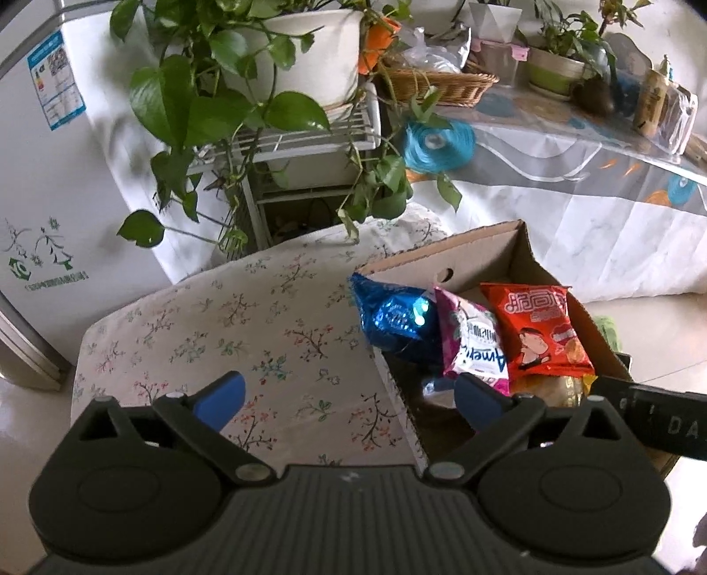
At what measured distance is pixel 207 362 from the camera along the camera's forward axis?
0.343 metres

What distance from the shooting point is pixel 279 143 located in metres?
0.350

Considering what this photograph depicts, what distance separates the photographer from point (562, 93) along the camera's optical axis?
1.643 ft

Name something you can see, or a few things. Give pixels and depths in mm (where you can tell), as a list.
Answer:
- open cardboard box [486,247]: 321 mm
- pink-and-white packet [473,340]: 231 mm
- white pot [300,48]
- blue foil packet [393,319]: 229 mm
- red noodle-snack packet [538,327]: 243 mm
- fridge [39,186]

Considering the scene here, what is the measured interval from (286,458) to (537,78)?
2.689 feet

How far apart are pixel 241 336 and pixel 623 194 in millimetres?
691

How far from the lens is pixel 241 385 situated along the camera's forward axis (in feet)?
0.415

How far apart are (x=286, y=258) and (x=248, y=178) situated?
0.261 metres

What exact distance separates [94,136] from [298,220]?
0.661m

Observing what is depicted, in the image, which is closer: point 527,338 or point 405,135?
point 527,338

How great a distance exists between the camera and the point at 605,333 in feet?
1.456

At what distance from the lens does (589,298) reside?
661 mm

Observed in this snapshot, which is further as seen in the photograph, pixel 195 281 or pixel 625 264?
pixel 625 264

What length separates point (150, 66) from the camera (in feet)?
1.019

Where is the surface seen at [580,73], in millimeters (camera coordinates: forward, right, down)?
(449, 498, -480)

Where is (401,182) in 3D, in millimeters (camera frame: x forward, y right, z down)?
(394, 65, -145)

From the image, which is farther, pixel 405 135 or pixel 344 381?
pixel 405 135

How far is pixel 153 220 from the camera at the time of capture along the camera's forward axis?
297 millimetres
